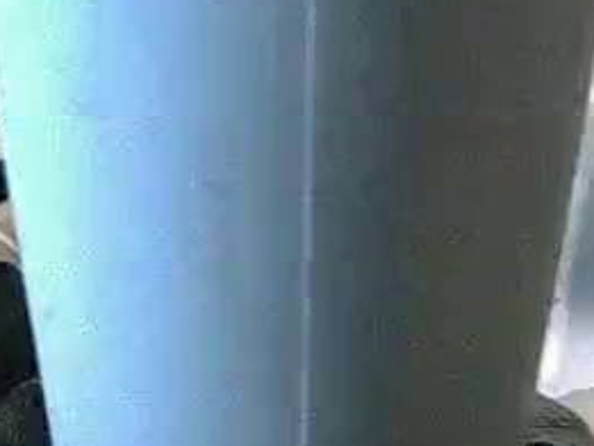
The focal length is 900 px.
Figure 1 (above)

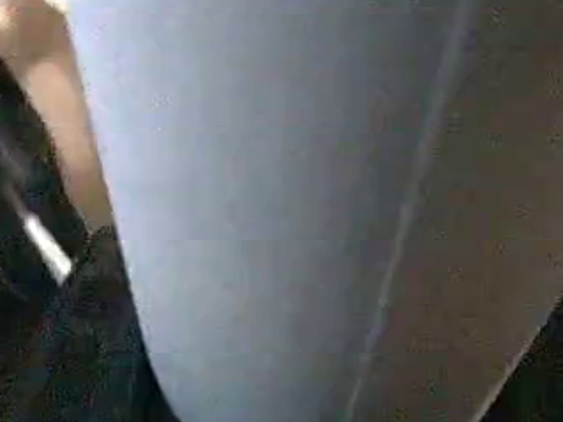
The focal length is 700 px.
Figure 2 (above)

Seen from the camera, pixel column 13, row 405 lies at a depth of 72 millimetres.
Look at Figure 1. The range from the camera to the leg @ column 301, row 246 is 59 millimetres.
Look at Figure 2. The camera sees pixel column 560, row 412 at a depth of 79 millimetres.
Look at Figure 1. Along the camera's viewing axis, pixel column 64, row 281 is 65 millimetres out.
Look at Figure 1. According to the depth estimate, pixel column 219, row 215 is 58 millimetres from the camera.
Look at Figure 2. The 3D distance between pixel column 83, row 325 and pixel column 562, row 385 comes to 55 millimetres.
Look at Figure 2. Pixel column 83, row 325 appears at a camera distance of 82 millimetres.
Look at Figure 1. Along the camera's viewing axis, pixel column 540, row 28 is 60 millimetres out.
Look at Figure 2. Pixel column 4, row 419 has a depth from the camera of 71 millimetres.
